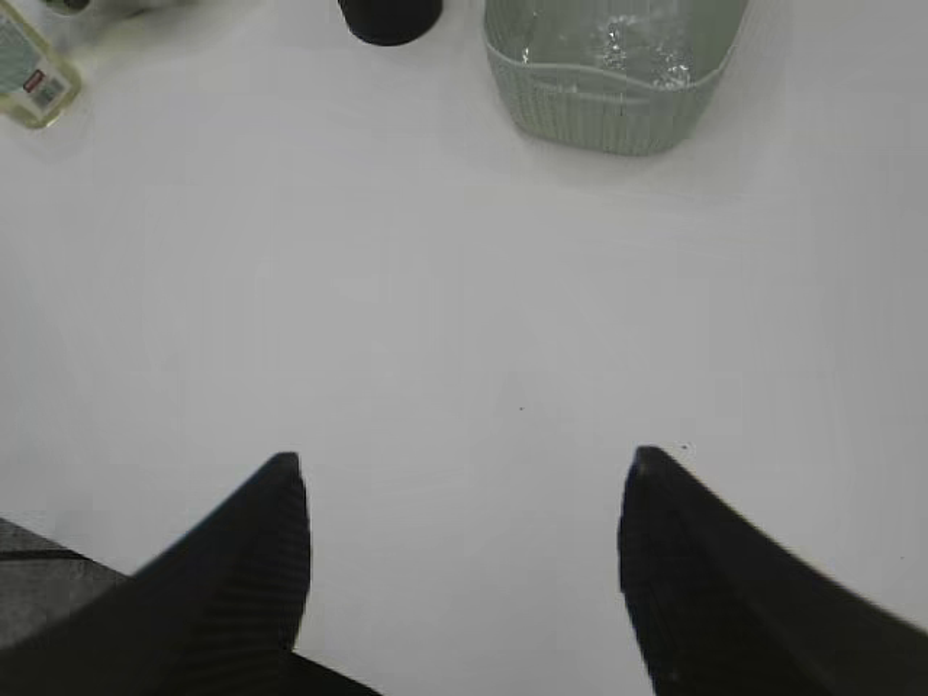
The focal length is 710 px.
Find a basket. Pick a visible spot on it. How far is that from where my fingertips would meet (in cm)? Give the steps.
Where the fingertips would meet: pixel (460, 470), depth ≈ 12.1 cm
Basket: pixel (609, 118), depth ≈ 43.9 cm
Ahead = object depth - fingertip depth = 43.9 - 12.1 = 31.8 cm
Right of the fingertips ≈ 8.9 cm
Down from the fingertips ≈ -15.0 cm
Distance = √(ahead² + right² + down²) = √(31.8² + 8.9² + (-15.0)²) = 36.3 cm
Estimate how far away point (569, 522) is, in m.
0.41
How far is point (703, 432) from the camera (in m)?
0.42
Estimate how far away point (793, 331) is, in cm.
43.8
